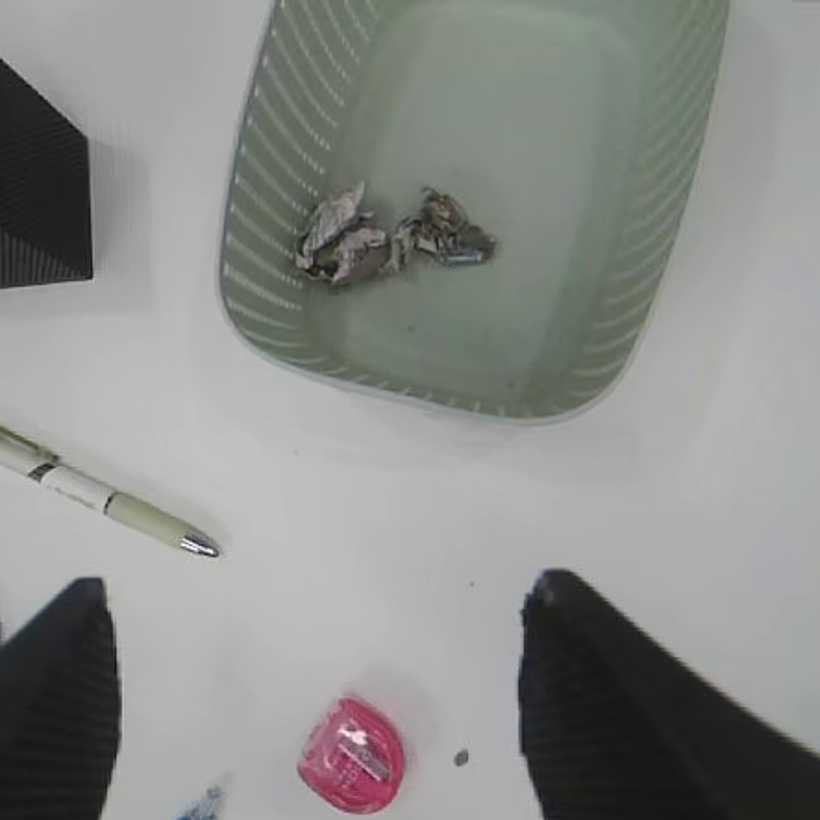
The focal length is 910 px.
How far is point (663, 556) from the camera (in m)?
0.371
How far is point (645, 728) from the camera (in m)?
0.081
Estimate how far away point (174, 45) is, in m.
0.439
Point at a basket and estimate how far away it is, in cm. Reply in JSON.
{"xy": [284, 223], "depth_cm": 38.4}
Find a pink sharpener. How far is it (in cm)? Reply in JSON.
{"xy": [354, 756], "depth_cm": 36.9}
